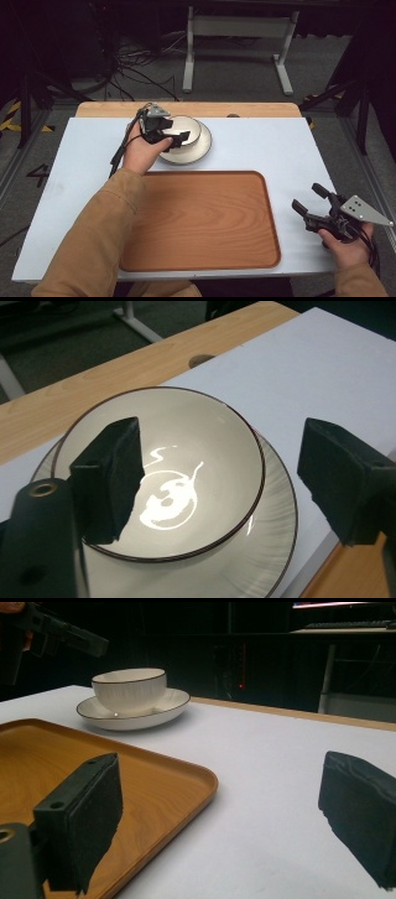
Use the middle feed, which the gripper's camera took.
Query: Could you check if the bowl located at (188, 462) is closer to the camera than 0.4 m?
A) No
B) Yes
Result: B)
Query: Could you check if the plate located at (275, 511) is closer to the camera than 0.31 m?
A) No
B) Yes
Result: B)
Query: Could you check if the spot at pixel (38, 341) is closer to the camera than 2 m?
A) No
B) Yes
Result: B)
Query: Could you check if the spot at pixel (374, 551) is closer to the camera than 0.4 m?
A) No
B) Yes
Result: B)
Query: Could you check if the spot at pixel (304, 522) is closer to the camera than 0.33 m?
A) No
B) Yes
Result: B)
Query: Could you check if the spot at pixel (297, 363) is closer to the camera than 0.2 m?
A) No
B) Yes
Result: A)
